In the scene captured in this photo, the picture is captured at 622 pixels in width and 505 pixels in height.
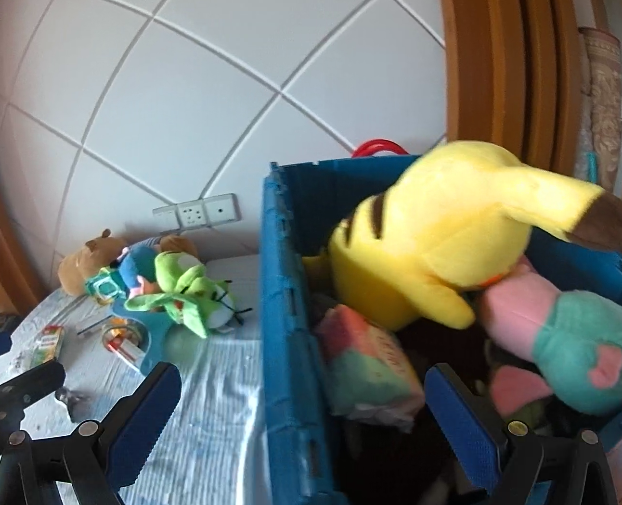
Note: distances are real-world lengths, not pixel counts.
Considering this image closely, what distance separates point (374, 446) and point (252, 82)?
0.77m

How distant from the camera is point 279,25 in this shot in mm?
580

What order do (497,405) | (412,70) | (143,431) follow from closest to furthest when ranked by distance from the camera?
(143,431) < (497,405) < (412,70)

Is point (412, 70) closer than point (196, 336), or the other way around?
point (196, 336)

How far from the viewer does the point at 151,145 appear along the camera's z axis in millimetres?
695

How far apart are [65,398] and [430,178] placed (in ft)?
2.42

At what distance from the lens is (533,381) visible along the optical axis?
7.04 inches

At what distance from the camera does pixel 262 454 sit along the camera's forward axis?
0.36m

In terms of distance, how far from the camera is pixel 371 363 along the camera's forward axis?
186 mm

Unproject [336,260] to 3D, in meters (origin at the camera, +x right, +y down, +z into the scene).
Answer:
(0.024, 0.008, 0.286)

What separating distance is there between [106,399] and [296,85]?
33.17 inches

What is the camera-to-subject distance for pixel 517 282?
21.0 cm

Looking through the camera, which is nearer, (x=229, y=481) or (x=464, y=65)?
(x=229, y=481)

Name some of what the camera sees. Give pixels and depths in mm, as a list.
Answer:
- yellow plush (445, 238): 206 mm
- pastel soft block (368, 368): 182 mm
- blue bin (291, 334): 175 mm
- green frog plush (185, 291): 552 mm
- tape roll (122, 339): 544 mm

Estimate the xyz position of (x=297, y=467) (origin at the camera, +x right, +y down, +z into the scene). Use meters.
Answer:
(-0.006, 0.099, 0.111)

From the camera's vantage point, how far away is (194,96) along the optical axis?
650 mm

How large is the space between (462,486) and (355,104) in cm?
80.0

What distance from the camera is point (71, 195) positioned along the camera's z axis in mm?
714
